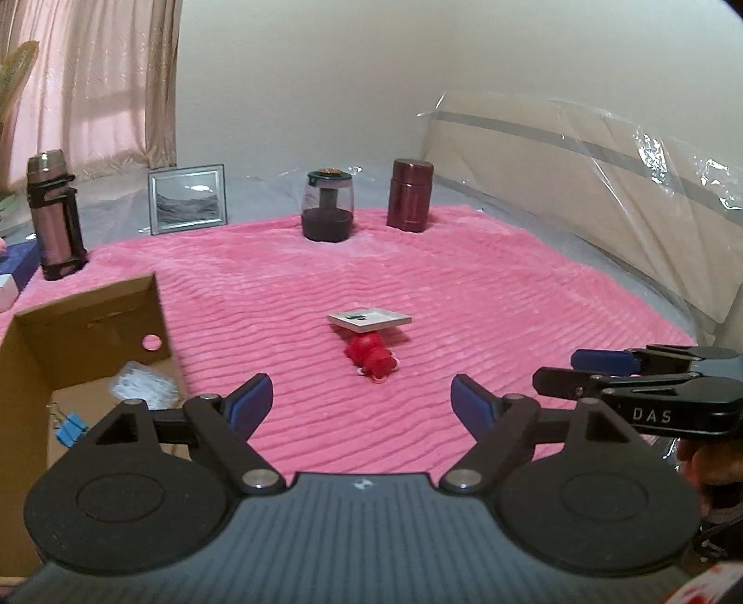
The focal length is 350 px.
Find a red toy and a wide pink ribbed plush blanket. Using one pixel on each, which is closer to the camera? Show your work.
Red toy: pixel (375, 361), depth ~ 41.4 cm
Wide pink ribbed plush blanket: pixel (496, 305), depth ~ 60.8 cm
Depths: 41.4 < 60.8
Closer to the camera: red toy
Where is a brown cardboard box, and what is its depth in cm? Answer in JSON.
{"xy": [81, 344], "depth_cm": 32.3}
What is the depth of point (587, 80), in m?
0.915
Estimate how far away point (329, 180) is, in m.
0.747
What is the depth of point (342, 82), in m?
1.368
